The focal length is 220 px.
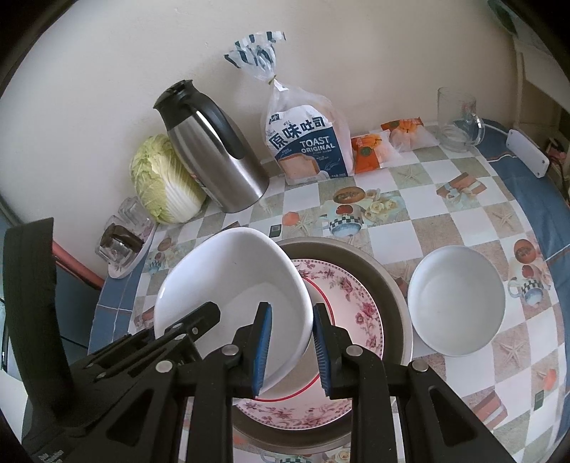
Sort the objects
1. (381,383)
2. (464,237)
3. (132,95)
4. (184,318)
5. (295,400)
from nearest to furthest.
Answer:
1. (381,383)
2. (184,318)
3. (295,400)
4. (464,237)
5. (132,95)

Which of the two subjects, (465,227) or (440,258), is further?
(465,227)

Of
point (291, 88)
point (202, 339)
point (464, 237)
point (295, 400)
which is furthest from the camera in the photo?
point (291, 88)

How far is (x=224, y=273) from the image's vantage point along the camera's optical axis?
16.9 cm

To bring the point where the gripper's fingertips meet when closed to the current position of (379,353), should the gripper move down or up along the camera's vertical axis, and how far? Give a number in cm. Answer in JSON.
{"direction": "down", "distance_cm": 5.3}

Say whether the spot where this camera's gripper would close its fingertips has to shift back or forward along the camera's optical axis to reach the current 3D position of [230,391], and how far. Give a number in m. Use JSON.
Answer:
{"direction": "back", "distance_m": 0.068}

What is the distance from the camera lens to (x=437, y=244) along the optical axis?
242 millimetres

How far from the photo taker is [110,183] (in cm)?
52.6

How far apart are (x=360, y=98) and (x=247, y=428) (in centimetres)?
56.8

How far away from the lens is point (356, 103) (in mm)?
373

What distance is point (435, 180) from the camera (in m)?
0.291

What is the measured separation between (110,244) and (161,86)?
423mm

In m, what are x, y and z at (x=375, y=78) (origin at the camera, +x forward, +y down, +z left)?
(0.317, -0.353, -0.177)

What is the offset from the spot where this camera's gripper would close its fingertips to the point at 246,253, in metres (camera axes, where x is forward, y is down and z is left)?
(0.025, -0.035, 0.031)

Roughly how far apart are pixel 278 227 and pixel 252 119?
261 mm

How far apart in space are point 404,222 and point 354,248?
0.114m

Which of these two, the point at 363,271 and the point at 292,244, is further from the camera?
the point at 292,244

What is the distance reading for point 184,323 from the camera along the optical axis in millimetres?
128

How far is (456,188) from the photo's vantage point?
0.876 ft

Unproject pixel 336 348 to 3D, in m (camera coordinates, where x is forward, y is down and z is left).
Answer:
(0.081, 0.040, -0.019)

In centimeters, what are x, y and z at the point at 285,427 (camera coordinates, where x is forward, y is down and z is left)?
(15.1, 16.1, 0.3)

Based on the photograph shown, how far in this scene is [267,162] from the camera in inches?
19.18

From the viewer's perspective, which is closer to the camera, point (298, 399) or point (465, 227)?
point (298, 399)

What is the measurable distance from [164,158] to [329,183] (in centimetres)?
31.9

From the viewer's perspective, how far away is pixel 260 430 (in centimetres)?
15.5

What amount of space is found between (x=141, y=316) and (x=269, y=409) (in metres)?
0.364

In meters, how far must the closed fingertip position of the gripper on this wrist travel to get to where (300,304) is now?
0.017
